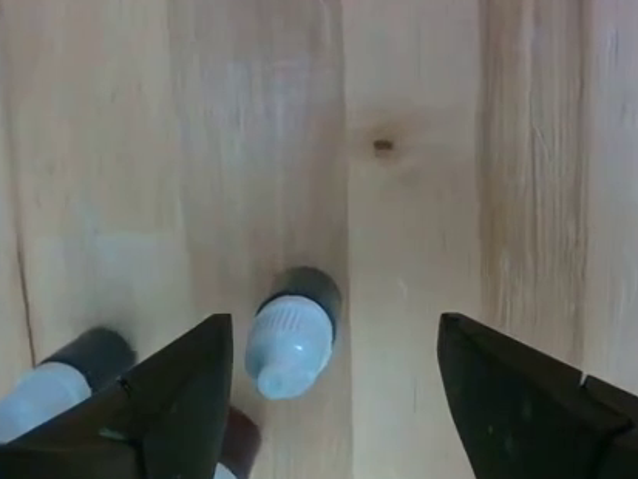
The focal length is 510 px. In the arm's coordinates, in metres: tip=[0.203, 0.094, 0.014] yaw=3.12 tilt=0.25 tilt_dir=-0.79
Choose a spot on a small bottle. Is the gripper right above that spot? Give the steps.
Small bottle: pixel (295, 322)
Going straight down, the gripper lands at: (355, 309)
Gap right in the image ≈ -0.010 m
Gap up in the image ≈ 0.006 m (measured in the arm's xy plane; from this camera angle, the point appears below the landing spot)
Image right, in the arm's axes = (cos(yaw), sin(yaw)) = (cos(3.12), sin(3.12)) = (-1.000, 0.022)
Image up, in the arm's axes = (-sin(yaw), cos(yaw)) = (-0.022, -1.000)
Move = gap right × image right + gap up × image up = -0.010 × (-1.000, 0.022) + 0.006 × (-0.022, -1.000) = (0.010, -0.006) m
New position = tip + move = (0.203, 0.094) + (0.010, -0.006) = (0.213, 0.088) m
Distance to move = √(0.010² + (-0.006)²) = 0.012 m
Lined up (within 0.02 m)? 0.012 < 0.02, so yes
